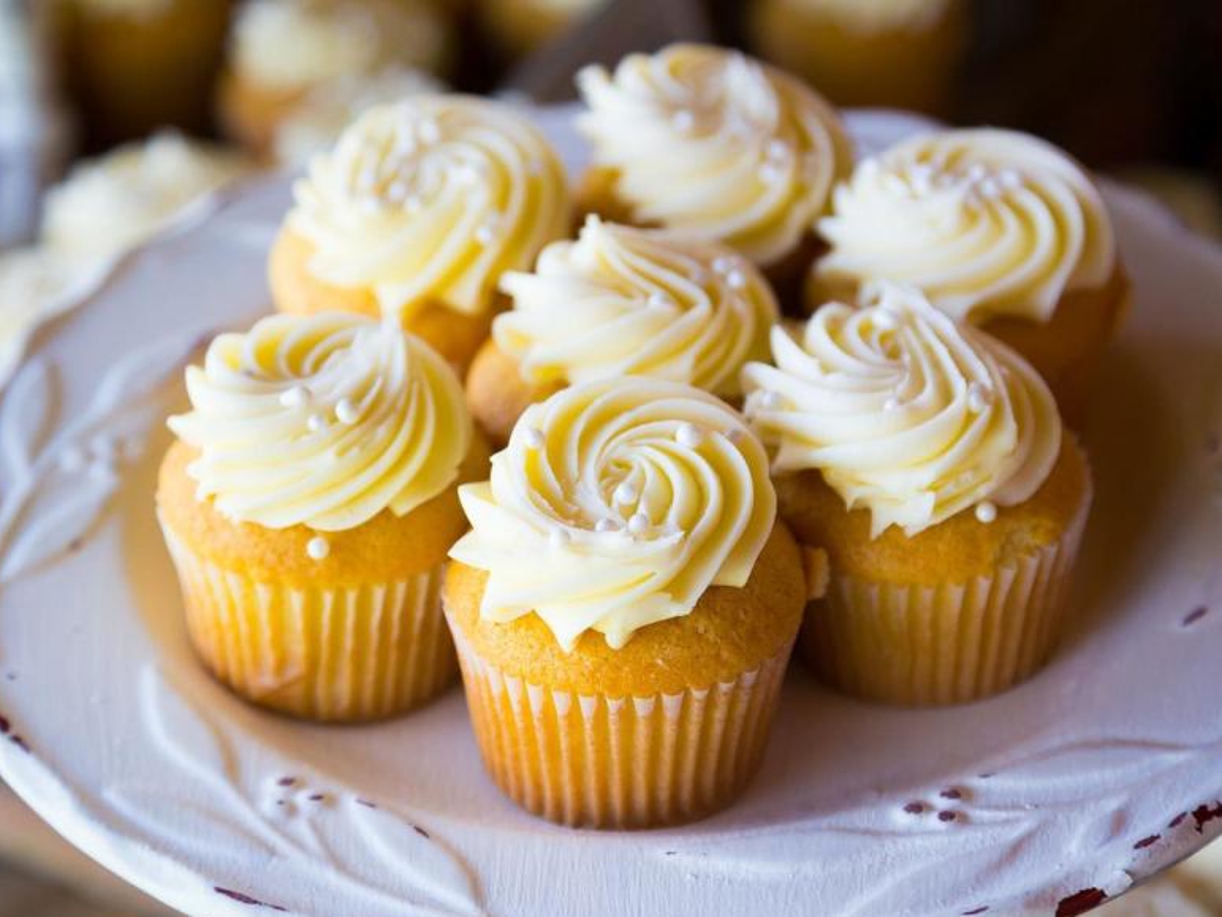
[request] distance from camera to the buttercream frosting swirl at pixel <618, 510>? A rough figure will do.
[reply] 461 mm
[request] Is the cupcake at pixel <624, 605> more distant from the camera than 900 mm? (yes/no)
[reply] no
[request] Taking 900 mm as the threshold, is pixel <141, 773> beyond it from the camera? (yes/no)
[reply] no
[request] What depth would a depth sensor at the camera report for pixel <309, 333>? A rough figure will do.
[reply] 504 mm
